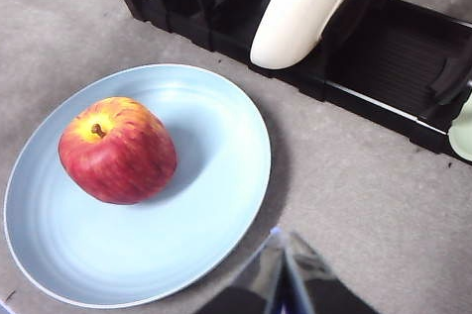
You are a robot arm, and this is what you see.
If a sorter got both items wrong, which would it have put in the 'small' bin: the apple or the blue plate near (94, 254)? the blue plate
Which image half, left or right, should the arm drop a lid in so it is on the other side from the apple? right
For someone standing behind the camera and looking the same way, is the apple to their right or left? left
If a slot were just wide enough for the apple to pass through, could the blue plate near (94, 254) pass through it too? no
